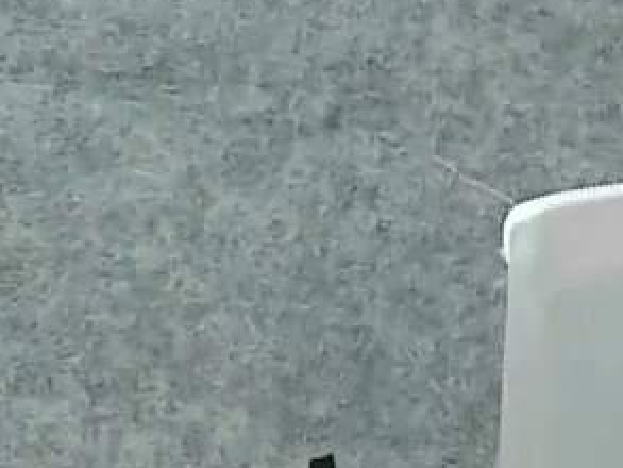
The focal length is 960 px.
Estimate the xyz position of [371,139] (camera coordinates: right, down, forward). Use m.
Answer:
(0.017, -0.026, 0.275)

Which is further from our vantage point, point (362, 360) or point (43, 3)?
point (43, 3)

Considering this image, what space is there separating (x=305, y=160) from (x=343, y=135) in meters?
0.01

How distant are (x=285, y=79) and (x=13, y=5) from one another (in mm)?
81

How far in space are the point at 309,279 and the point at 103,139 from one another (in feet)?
0.23

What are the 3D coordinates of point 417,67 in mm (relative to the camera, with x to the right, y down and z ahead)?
(30, -47, 277)

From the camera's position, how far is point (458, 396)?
260mm

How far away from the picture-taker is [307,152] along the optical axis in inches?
10.86

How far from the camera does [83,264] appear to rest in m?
0.28

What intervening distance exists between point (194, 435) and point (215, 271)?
0.150 ft

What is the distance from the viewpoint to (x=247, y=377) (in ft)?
0.87

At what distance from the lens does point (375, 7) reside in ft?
0.92

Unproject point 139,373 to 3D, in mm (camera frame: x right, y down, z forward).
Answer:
(-48, 39, 270)

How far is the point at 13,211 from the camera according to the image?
281 mm

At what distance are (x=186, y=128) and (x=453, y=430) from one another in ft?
0.37

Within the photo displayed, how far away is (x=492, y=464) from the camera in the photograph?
0.26 metres

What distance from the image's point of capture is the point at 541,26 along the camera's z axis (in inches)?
10.86

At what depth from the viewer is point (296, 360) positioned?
0.872ft

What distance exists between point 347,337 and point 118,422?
68 mm
